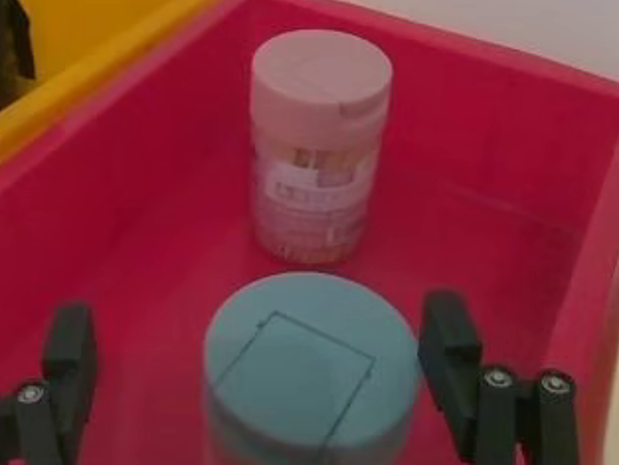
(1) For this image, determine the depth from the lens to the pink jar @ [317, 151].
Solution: The depth is 272 millimetres.
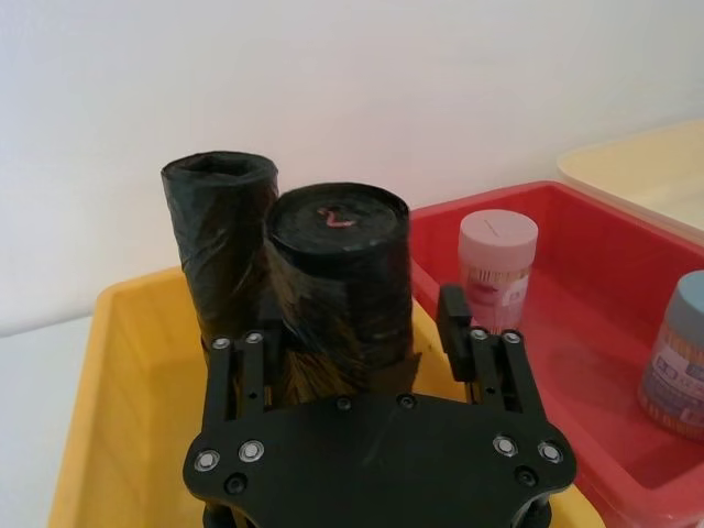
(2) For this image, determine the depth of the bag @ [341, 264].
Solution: The depth is 128 millimetres.
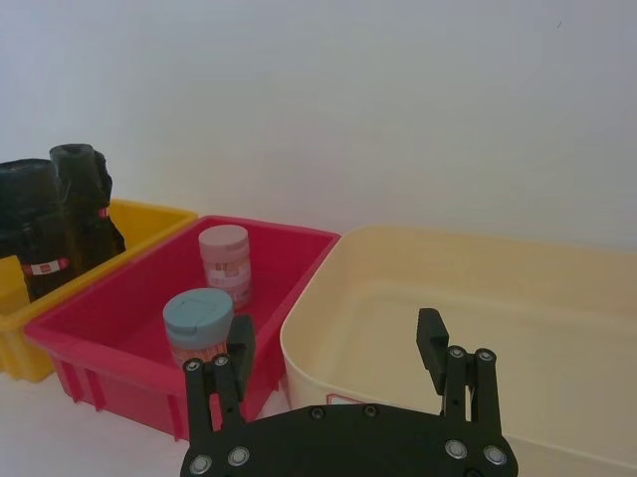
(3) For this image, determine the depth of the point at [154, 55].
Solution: The depth is 501 millimetres.
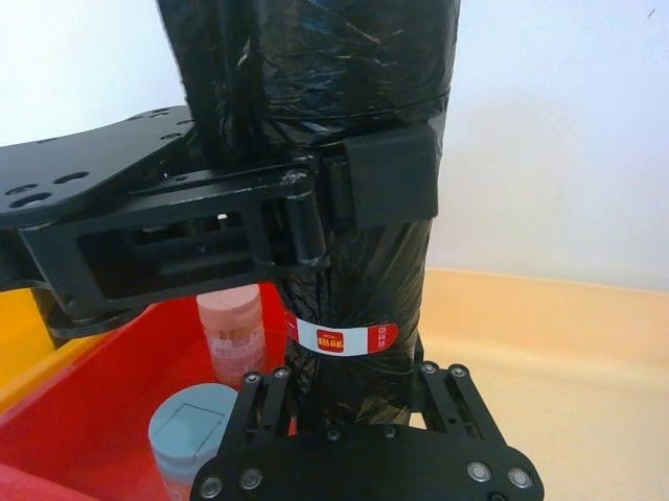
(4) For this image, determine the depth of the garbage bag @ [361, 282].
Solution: The depth is 104 millimetres.
